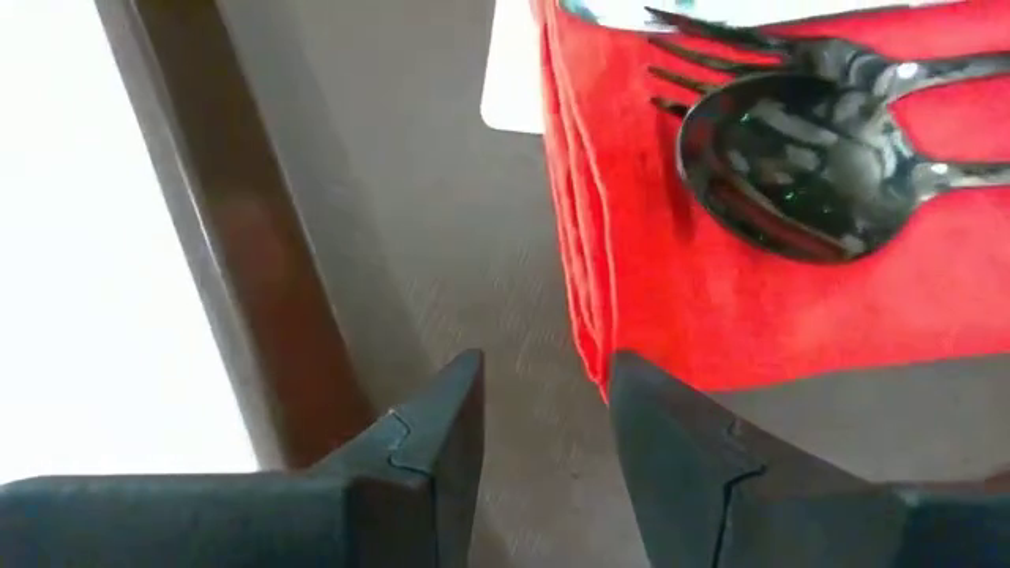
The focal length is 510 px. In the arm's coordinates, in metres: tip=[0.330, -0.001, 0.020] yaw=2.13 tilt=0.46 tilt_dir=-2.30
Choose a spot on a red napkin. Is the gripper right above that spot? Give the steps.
Red napkin: pixel (710, 292)
Where the gripper would land: (560, 369)
Gap right in the image ≈ 0.036 m
Gap up in the image ≈ 0.019 m
Image right, in the arm's axes = (cos(yaw), sin(yaw)) = (cos(2.13), sin(2.13)) = (-0.531, 0.848)
Image up, in the arm's axes = (-sin(yaw), cos(yaw)) = (-0.848, -0.531)
Move = gap right × image right + gap up × image up = 0.036 × (-0.531, 0.848) + 0.019 × (-0.848, -0.531) = (-0.035, 0.020) m
New position = tip + move = (0.330, -0.001) + (-0.035, 0.020) = (0.295, 0.019) m
Distance to move = √((-0.035)² + 0.020²) = 0.040 m
Lined up (within 0.02 m)? 0.040 ≥ 0.02, so no
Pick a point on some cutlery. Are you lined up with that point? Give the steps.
Cutlery: pixel (805, 150)
Where the gripper would land: (560, 369)
Gap right in the image ≈ 0.057 m
Gap up in the image ≈ 0.050 m
Image right, in the arm's axes = (cos(yaw), sin(yaw)) = (cos(2.13), sin(2.13)) = (-0.531, 0.848)
Image up, in the arm's axes = (-sin(yaw), cos(yaw)) = (-0.848, -0.531)
Move = gap right × image right + gap up × image up = 0.057 × (-0.531, 0.848) + 0.050 × (-0.848, -0.531) = (-0.073, 0.022) m
New position = tip + move = (0.330, -0.001) + (-0.073, 0.022) = (0.257, 0.021) m
Distance to move = √((-0.073)² + 0.022²) = 0.076 m
Lined up (within 0.02 m)? 0.076 ≥ 0.02, so no
